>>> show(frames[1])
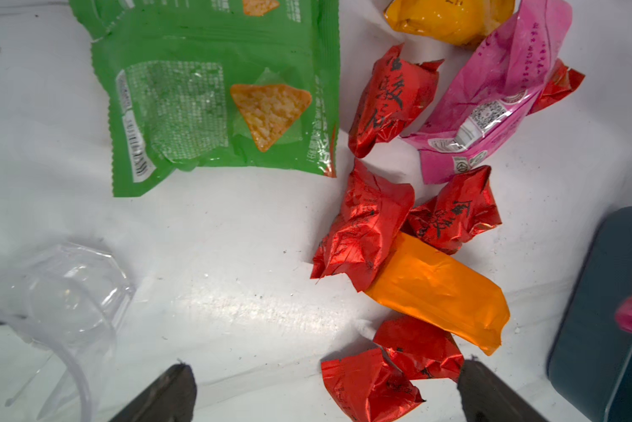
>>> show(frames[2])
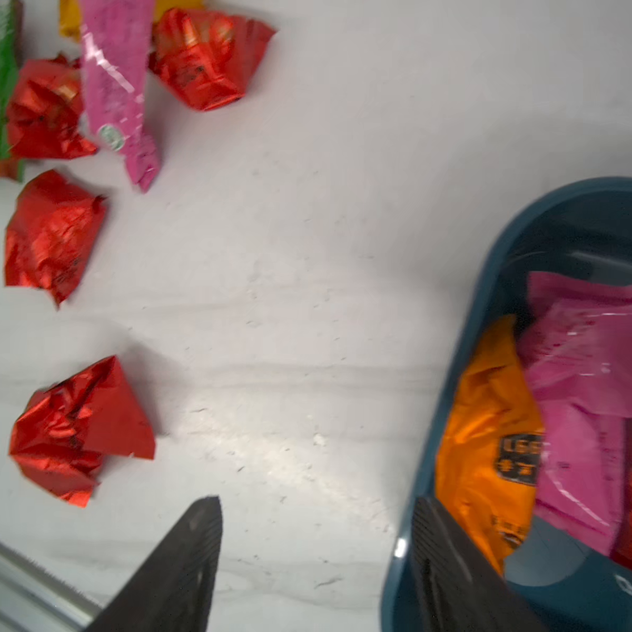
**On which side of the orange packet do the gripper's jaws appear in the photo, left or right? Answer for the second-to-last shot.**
left

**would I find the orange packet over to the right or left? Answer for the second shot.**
right

